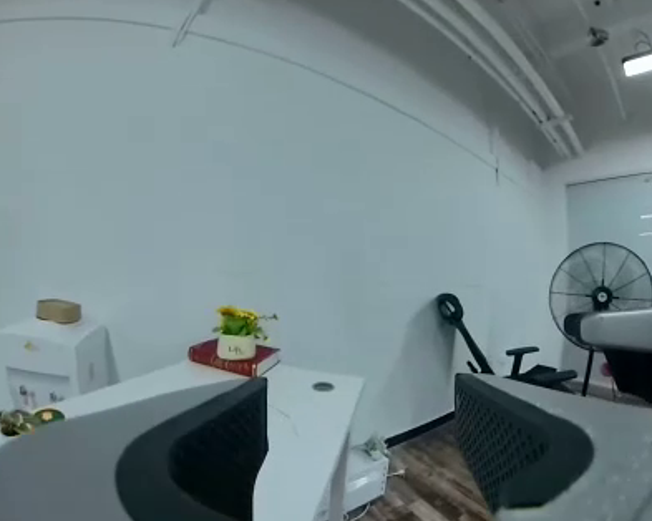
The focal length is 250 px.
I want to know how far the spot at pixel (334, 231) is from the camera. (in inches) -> 50.0in
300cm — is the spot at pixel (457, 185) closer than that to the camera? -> yes
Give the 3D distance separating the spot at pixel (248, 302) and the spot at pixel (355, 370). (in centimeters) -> 68.6cm
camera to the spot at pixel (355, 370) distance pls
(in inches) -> 51.5in
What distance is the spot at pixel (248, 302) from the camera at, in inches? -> 42.9in
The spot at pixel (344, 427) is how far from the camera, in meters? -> 0.527m
